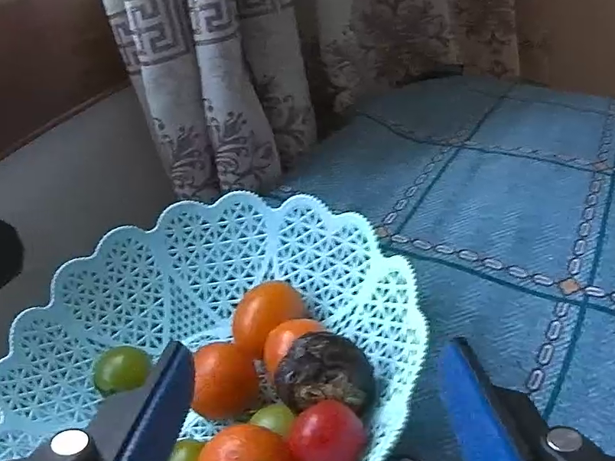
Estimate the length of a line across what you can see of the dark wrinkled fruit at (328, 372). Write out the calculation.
Physical size ≈ 3.9 cm
Edge pixels: (274, 372), (372, 372)
Apparent size = 372 − 274 = 98 px
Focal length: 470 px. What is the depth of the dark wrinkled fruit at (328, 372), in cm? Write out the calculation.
Depth = focal length × physical size ÷ apparent size = 470 × 3.9 ÷ 98 = 18.7 cm
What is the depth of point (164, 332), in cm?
27.0
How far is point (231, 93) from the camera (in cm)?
29.6
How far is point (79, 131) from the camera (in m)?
0.336
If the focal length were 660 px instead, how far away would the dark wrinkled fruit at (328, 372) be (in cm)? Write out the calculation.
Depth = focal length × physical size ÷ apparent size = 660 × 3.9 ÷ 98 = 26.3 cm
